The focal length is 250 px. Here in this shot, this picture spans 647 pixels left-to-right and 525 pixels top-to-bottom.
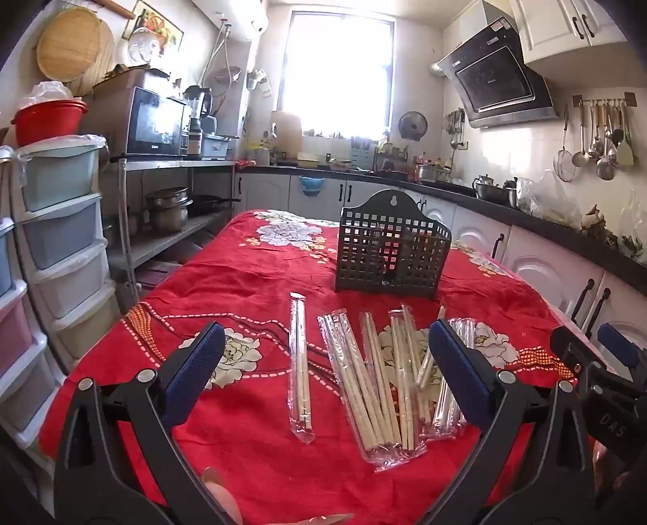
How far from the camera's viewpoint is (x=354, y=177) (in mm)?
1749

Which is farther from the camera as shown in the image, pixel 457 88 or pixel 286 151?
pixel 286 151

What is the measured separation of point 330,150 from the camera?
2.190 metres

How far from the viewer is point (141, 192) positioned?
1.120m

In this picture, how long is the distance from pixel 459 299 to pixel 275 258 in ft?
1.138

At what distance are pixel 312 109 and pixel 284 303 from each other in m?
2.329

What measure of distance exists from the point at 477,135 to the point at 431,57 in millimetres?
1208

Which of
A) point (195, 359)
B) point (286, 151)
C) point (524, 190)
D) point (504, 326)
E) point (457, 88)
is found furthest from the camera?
point (286, 151)

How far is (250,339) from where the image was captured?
0.836 ft

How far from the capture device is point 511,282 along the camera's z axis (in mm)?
430

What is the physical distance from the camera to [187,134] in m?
1.000

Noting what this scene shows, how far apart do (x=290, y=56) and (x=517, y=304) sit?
108.80 inches

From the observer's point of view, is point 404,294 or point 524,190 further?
point 524,190

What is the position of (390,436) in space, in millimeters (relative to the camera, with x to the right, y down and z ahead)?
(52, 140, 153)

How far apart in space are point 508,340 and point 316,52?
9.188 ft

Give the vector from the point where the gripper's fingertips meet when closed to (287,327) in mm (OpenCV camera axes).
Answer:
(-42, 48, 155)

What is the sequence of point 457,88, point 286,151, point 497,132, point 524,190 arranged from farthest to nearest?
point 286,151
point 457,88
point 497,132
point 524,190

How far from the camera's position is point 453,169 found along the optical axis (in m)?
1.875

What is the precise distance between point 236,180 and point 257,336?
172.1 centimetres

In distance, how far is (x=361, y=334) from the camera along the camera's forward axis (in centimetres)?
28.6

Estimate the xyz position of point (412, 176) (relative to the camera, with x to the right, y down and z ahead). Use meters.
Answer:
(0.801, -0.728, 2.063)

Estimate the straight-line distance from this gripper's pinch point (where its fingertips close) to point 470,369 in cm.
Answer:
8.0

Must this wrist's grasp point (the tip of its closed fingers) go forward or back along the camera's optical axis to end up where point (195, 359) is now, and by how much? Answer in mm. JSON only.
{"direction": "back", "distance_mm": 54}

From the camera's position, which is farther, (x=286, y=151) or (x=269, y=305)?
(x=286, y=151)

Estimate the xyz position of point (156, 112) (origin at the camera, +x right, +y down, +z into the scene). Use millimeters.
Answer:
(-663, -579, 701)

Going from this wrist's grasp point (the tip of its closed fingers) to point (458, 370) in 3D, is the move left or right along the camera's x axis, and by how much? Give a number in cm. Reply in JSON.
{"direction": "right", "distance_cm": 5.1}

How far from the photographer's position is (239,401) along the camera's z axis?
173 mm
